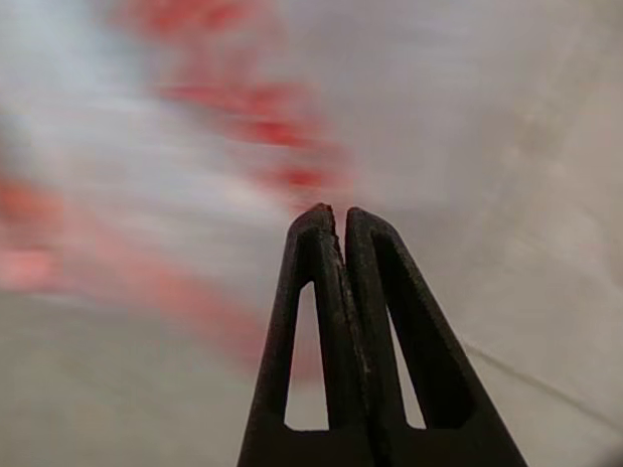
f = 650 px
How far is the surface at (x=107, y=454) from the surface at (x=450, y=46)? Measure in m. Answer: around 0.341 m
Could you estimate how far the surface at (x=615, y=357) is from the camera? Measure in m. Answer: around 0.393 m
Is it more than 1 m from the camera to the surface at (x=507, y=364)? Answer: no
